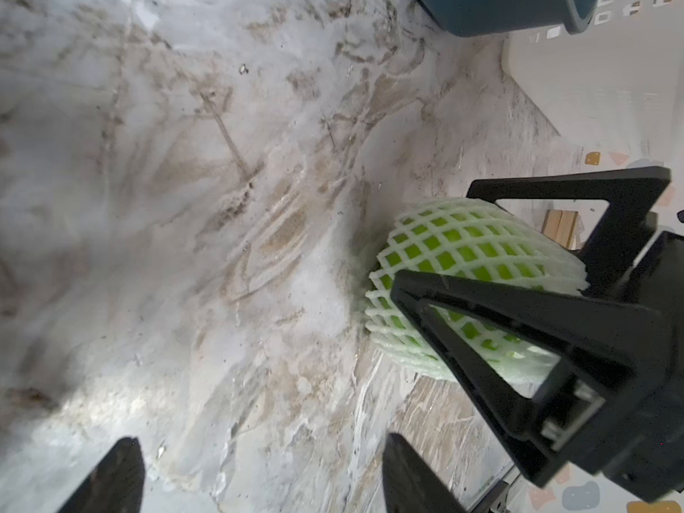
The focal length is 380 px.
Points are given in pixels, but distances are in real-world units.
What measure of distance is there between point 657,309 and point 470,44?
0.20 meters

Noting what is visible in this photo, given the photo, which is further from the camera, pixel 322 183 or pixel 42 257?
pixel 322 183

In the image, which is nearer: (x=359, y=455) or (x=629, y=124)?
(x=359, y=455)

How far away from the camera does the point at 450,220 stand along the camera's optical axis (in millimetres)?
183

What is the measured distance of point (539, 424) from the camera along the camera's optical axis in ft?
0.49

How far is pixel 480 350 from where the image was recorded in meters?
0.17

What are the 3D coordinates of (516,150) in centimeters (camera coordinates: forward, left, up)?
(40.0, -15.8, 9.5)

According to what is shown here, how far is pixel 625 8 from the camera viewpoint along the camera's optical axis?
26.4cm

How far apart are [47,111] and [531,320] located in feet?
0.50

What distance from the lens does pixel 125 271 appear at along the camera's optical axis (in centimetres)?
10.2

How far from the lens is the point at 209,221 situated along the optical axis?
0.12m

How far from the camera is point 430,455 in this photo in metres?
0.33

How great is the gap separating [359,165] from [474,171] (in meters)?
0.16

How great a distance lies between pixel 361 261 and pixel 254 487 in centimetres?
11.0

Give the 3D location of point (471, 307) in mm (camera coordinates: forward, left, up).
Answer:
(152, -44, -17)

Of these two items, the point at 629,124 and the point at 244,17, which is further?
the point at 629,124

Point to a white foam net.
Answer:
[451, 242]

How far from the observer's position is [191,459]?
0.438 feet
